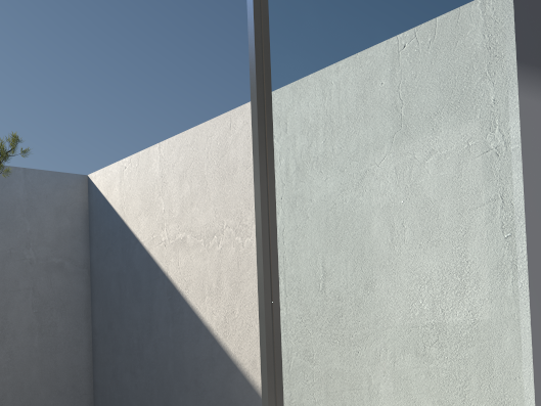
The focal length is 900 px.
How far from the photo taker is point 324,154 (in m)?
2.09

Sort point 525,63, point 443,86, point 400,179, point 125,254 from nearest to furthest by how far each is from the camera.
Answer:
point 400,179, point 443,86, point 525,63, point 125,254

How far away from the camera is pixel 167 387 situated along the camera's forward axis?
22.9 ft

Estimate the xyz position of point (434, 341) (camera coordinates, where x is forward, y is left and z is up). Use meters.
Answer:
(2.21, -0.40, -0.34)

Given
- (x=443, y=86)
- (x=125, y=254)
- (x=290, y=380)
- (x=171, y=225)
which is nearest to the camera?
(x=290, y=380)

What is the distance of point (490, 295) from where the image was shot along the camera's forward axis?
7.78 ft

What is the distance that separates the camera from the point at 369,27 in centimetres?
225

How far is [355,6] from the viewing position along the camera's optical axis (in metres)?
2.23

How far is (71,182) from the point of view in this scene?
8202 millimetres

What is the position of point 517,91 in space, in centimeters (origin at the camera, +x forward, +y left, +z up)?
(258, -68, 30)

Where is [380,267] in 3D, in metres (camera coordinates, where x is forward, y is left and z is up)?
(2.14, -0.26, -0.15)

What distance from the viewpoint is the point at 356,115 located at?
85.6 inches

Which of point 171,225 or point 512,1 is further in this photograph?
point 171,225

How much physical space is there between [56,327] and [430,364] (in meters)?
6.14

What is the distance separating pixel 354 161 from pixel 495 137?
1.77 ft

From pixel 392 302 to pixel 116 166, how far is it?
6.01m

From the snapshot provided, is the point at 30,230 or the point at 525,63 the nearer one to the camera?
the point at 525,63

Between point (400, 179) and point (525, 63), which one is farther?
point (525, 63)

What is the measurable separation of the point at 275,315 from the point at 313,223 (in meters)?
0.24

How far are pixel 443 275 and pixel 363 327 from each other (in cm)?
31

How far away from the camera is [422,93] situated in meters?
2.34

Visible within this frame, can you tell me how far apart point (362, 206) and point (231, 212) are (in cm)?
438

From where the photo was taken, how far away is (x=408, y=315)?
2.17 metres
